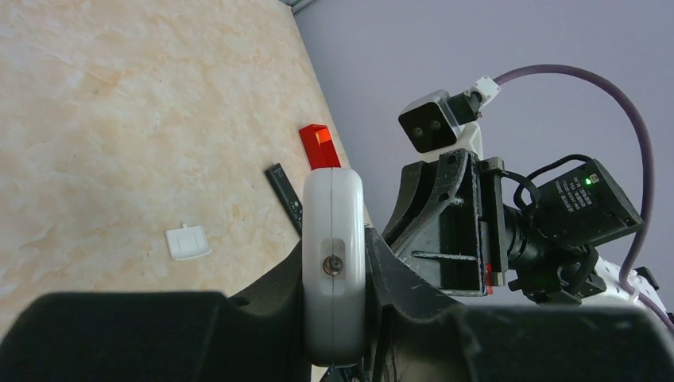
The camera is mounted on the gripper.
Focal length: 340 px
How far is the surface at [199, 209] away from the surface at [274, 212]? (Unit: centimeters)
14.3
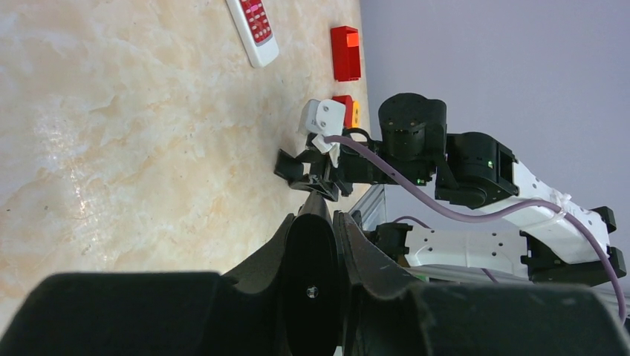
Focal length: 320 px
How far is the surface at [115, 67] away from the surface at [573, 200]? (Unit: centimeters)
91.2
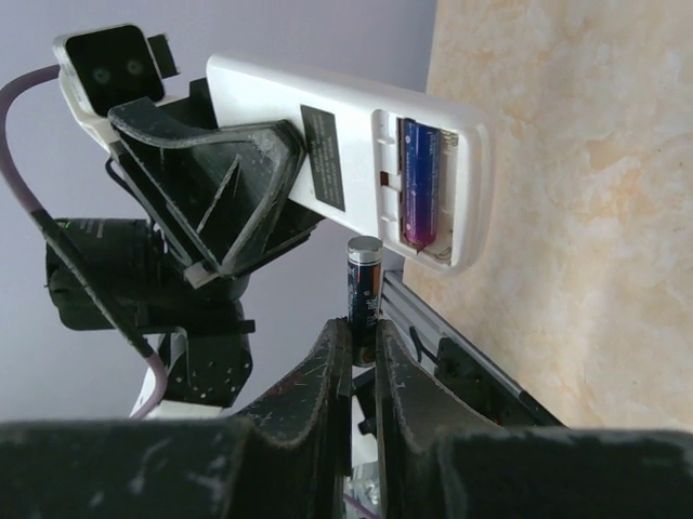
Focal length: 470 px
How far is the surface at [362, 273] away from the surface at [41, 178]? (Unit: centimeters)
60.9
